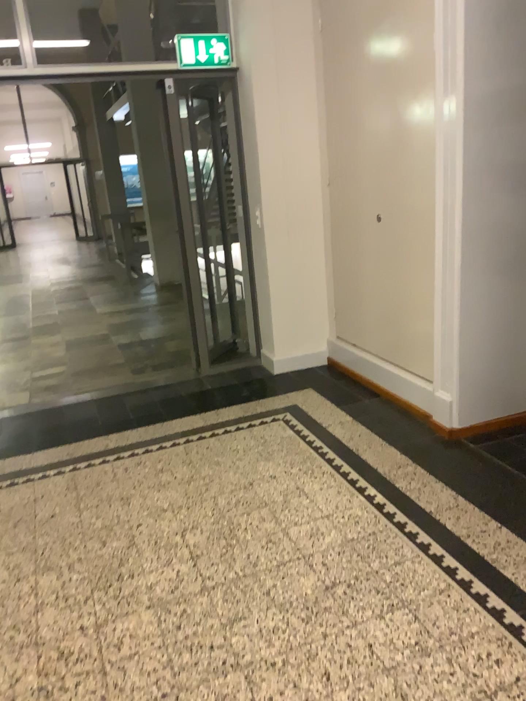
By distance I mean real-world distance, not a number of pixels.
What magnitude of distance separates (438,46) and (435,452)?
1962 millimetres

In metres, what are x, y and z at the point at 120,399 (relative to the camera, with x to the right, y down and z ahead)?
(-1.00, 0.40, 4.13)

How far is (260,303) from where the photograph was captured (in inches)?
170

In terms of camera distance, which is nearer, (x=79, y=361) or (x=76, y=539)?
(x=76, y=539)

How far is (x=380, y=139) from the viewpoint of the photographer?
335 cm

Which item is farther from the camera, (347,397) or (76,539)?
(347,397)

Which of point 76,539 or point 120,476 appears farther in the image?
point 120,476

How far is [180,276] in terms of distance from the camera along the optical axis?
4363 mm

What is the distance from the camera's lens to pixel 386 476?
111 inches

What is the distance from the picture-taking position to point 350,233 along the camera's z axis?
3.92m

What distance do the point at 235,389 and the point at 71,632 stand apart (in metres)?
2.32

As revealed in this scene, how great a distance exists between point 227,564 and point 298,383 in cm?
202

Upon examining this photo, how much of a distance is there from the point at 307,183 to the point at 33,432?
2.49m

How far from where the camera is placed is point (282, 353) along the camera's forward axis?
4414mm

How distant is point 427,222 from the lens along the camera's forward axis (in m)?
3.06

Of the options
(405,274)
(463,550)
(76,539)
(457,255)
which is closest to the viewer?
(463,550)

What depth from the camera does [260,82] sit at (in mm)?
3795

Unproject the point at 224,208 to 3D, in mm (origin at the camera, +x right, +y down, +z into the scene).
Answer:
(-312, -1132, 4895)

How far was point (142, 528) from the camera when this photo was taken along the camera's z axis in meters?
2.57

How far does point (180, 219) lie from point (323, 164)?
3.55 feet

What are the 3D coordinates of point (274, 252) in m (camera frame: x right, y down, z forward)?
(0.09, -0.65, 4.16)

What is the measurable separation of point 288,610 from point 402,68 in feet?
8.70

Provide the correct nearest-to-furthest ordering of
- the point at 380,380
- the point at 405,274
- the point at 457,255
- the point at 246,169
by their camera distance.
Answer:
the point at 457,255
the point at 405,274
the point at 380,380
the point at 246,169
